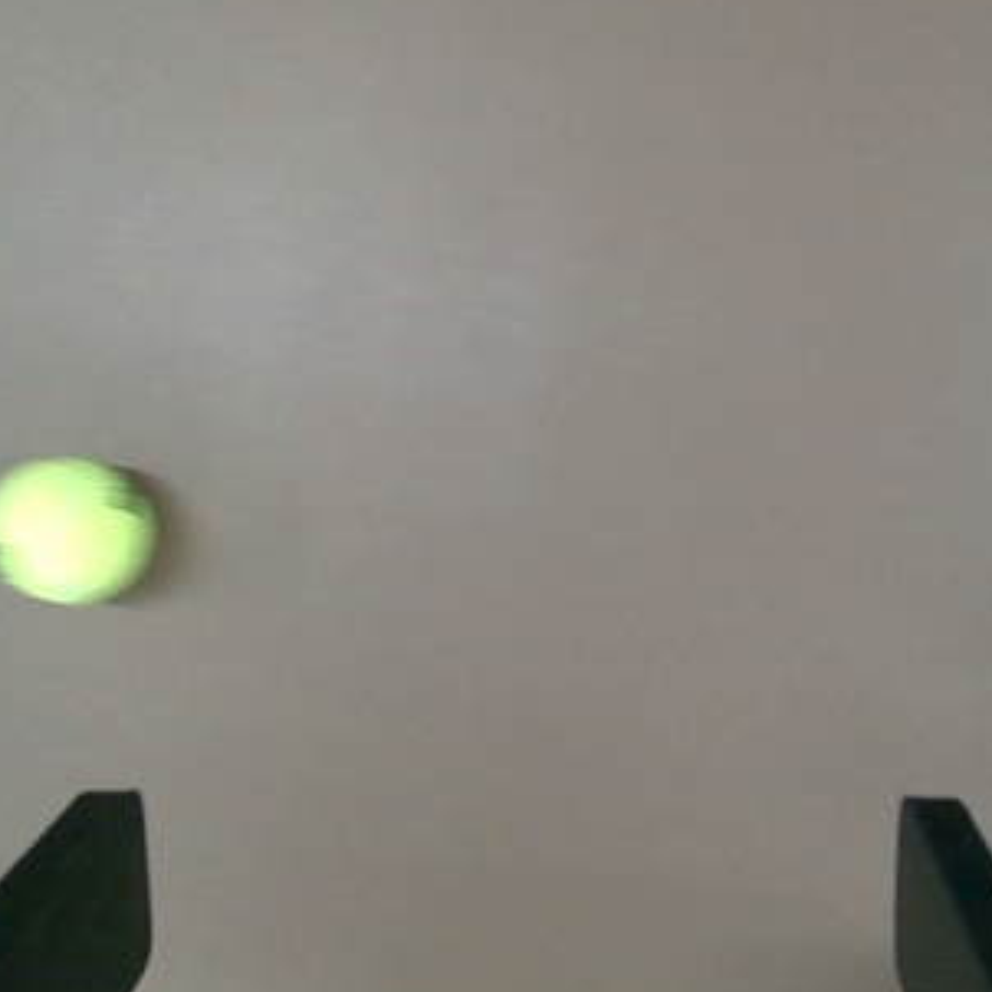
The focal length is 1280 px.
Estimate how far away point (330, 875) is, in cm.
61.9
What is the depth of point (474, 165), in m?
0.618
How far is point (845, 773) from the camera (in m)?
0.595
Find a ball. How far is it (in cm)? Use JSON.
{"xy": [60, 523], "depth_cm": 58.0}
